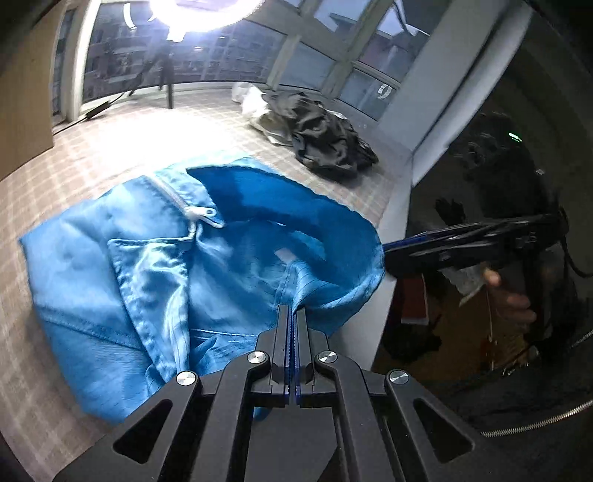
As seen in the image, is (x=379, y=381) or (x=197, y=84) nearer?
(x=379, y=381)

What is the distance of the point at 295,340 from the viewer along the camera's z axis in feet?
0.30

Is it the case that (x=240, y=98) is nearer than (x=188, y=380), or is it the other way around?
(x=188, y=380)

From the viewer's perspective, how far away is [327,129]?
1.485ft

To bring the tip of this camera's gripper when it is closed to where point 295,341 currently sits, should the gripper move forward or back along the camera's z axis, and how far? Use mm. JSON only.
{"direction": "back", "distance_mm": 39}

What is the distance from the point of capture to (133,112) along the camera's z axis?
1.106 feet

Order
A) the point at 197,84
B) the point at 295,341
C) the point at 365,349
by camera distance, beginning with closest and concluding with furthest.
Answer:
the point at 295,341 < the point at 365,349 < the point at 197,84

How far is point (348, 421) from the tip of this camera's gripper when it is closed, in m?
0.09

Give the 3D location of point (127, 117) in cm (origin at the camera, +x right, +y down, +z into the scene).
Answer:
(-34.8, -27.5, 32.0)

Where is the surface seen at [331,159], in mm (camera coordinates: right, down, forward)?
(80, -187, 450)

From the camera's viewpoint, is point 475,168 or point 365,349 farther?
point 365,349

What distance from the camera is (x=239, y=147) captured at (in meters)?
0.40

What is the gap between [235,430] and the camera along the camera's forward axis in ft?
0.14

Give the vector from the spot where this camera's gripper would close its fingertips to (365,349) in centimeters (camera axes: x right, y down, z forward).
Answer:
(8.7, 8.6, 11.4)

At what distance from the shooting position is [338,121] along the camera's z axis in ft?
1.59

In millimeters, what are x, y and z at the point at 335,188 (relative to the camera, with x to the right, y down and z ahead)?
(84, -121, 442)

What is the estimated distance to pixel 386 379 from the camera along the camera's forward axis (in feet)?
0.20

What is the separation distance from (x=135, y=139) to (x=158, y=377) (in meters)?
0.38

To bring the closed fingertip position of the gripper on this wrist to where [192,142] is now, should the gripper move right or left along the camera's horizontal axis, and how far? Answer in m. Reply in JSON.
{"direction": "left", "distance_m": 0.183}

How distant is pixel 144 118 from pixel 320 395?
528mm

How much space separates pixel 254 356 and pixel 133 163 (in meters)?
0.34

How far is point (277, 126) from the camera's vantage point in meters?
0.44

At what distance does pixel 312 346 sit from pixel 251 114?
0.50 meters

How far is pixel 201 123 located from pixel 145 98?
0.22 meters

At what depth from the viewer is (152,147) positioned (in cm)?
30.0

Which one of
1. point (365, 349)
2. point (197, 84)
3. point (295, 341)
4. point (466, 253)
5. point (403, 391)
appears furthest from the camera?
point (197, 84)

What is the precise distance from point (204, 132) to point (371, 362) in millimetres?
477
